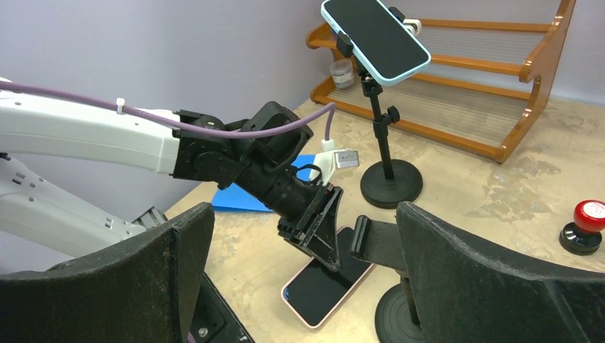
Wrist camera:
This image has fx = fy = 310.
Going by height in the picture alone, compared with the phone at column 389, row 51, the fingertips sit lower.
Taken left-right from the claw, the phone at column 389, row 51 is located 100 mm to the right.
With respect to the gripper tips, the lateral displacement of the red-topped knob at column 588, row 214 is 336 mm to the right.
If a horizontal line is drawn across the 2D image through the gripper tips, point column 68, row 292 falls below it.
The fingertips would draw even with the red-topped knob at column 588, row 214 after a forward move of 111 mm.
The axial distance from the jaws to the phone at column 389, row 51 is 268 mm.
